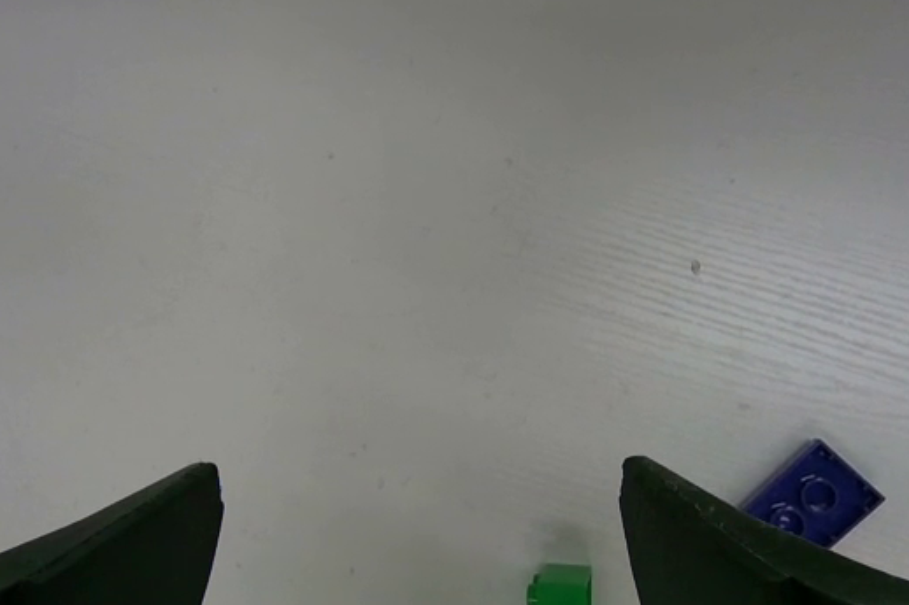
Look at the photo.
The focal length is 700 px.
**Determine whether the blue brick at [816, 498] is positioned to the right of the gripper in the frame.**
yes

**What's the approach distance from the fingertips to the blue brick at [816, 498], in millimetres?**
55 mm

